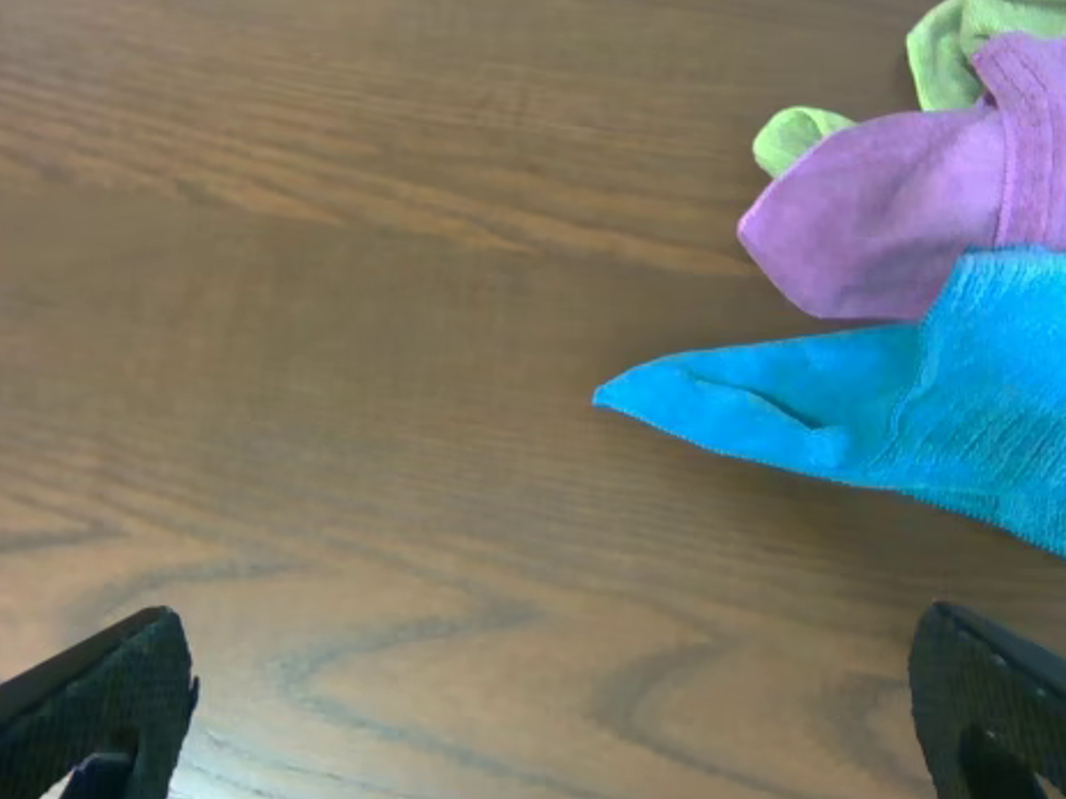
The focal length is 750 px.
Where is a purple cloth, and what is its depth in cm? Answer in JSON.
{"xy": [926, 185], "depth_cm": 34.5}
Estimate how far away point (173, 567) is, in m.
0.33
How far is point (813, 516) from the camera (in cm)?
34.0
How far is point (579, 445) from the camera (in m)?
0.35
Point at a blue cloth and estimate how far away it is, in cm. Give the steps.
Location: (1064, 408)
Edge pixels: (924, 498), (1002, 252)
Apparent size = √((1002 − 924)² + (498 − 252)²) = 258 px
Real size ≈ 11.2 cm
Distance = focal length × real size ÷ apparent size = 750 × 11.2 ÷ 258 = 32.6 cm
